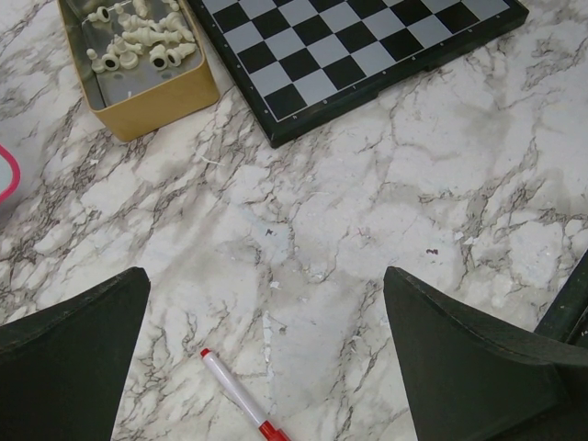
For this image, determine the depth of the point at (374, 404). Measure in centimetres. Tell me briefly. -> Estimated at 29.2 cm.
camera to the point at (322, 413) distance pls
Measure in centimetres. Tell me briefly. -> Depth: 29.2 cm.
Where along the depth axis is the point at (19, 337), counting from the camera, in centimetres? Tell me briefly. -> Approximately 8.0 cm.
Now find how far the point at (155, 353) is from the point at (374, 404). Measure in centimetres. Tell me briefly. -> Just about 17.6 cm.
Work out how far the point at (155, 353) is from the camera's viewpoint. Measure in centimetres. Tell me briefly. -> It's about 31.8 cm away.
